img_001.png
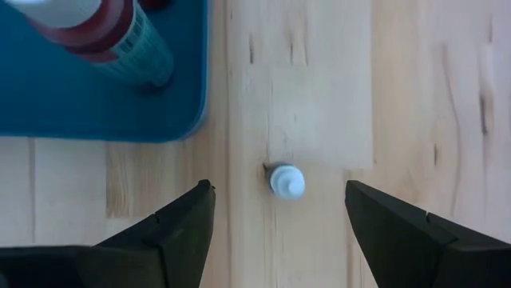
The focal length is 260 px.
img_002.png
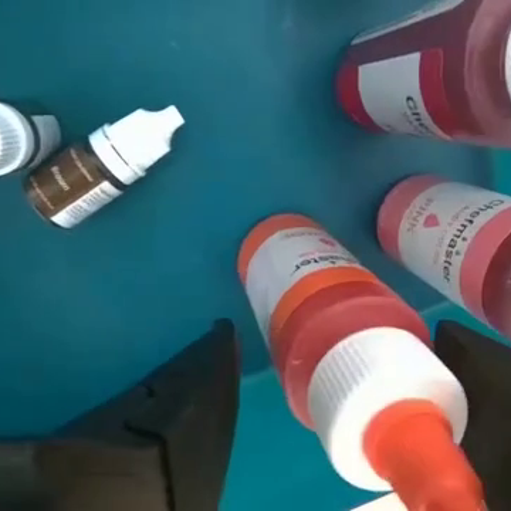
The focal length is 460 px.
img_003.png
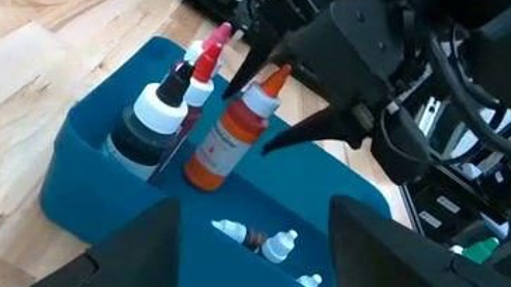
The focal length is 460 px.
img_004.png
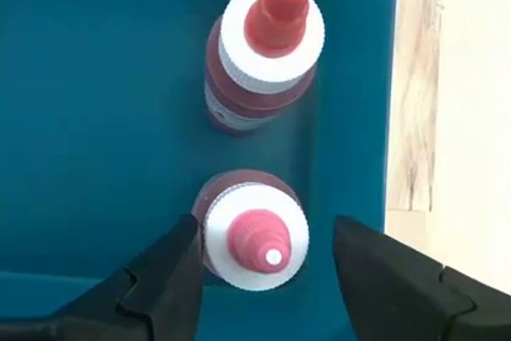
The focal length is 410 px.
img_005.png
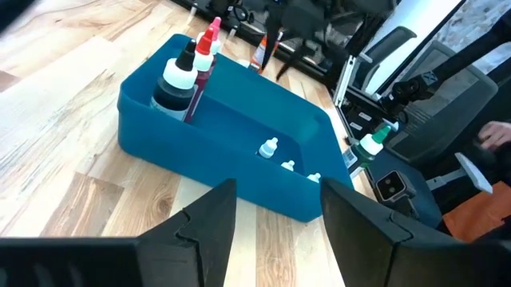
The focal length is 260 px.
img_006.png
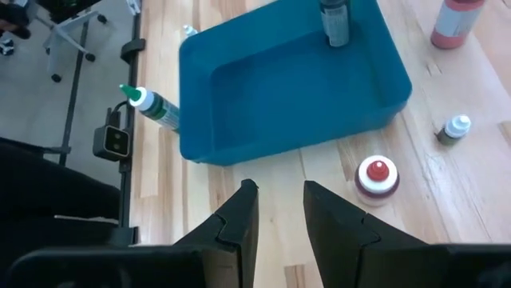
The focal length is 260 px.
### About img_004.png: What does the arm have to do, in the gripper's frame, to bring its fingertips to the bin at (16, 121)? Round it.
Left: 0.12 m; up: 0.00 m; forward: 0.10 m

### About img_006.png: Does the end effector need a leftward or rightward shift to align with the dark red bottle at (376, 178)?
Right

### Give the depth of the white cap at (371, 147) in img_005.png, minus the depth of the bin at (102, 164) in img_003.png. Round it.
0.11 m

